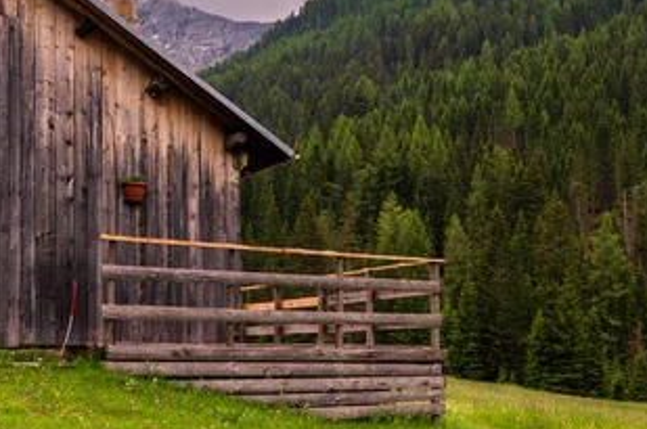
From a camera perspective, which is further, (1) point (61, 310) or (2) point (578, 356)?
(2) point (578, 356)

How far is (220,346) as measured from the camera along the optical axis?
15009mm

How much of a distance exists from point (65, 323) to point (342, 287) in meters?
5.54

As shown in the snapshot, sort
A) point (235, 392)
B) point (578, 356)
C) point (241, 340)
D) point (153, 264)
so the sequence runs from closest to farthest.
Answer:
1. point (235, 392)
2. point (153, 264)
3. point (241, 340)
4. point (578, 356)

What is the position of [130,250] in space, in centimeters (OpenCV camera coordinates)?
(-398, 74, 1808)

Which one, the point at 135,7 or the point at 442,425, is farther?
the point at 135,7

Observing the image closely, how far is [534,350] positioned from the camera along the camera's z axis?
74225 mm

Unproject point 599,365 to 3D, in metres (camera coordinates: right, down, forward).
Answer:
(24.39, 13.32, 75.62)

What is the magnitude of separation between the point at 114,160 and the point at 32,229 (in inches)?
87.4

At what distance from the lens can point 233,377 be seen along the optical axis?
15.1 m

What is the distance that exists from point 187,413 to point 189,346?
2087 mm

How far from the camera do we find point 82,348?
1559 cm

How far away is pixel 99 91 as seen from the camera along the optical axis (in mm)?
18310

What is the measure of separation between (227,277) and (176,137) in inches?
190

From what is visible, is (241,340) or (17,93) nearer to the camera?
(17,93)

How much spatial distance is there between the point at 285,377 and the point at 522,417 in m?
13.0

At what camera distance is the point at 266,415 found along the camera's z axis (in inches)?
554

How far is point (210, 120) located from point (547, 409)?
702 inches

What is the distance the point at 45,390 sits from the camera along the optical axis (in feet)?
42.9

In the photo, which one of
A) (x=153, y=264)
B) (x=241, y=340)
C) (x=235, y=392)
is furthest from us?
(x=241, y=340)

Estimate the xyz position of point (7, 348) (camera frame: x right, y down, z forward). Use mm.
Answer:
(-5985, 2545, 16612)

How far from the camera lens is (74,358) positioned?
15.2m

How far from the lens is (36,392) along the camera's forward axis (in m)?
12.9
